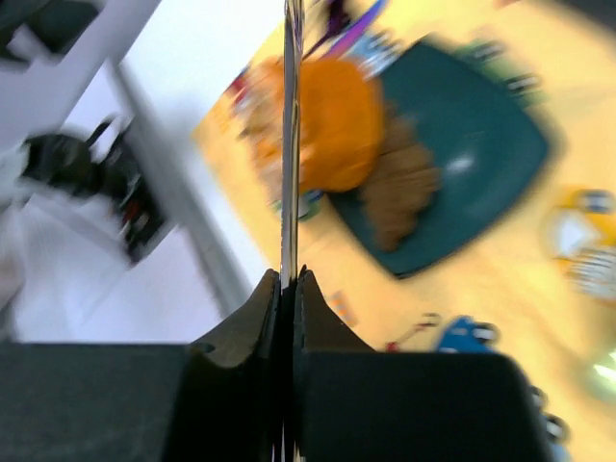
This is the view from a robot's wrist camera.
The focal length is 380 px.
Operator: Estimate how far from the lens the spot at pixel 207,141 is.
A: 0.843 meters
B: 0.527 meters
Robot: B
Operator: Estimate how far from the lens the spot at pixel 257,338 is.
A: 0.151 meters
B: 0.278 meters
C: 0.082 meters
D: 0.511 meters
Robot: C
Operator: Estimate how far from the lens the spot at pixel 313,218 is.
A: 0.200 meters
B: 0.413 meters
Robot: B
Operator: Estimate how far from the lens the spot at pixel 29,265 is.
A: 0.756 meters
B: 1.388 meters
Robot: A
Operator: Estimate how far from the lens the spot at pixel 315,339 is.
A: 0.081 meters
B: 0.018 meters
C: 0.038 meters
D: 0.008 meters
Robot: A
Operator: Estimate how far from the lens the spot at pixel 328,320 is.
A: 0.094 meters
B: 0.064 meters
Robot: A
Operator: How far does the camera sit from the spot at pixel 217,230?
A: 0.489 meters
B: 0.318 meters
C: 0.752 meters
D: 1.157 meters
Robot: A
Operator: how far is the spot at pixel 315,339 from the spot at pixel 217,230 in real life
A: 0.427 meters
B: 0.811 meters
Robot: A
